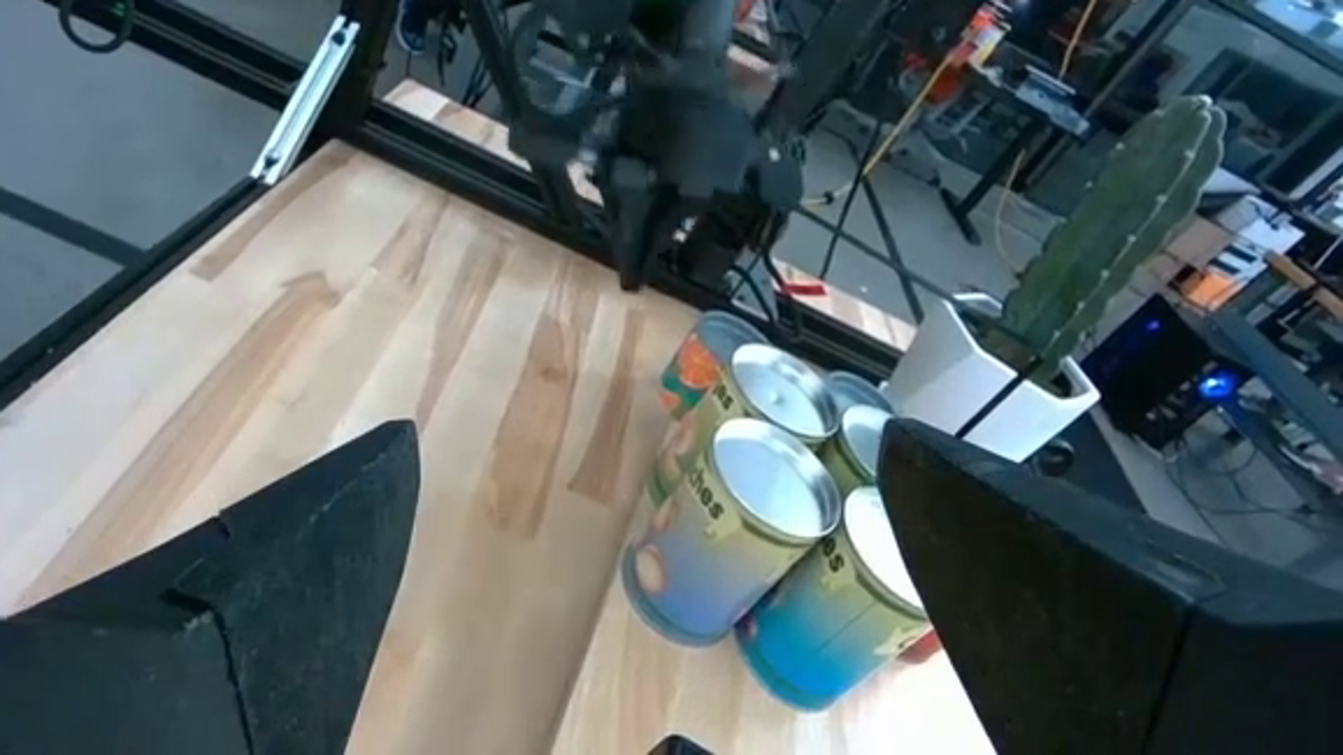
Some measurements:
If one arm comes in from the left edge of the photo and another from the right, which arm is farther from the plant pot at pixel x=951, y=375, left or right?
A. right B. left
B
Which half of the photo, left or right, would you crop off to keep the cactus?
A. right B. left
B
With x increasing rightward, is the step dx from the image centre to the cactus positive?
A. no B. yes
B
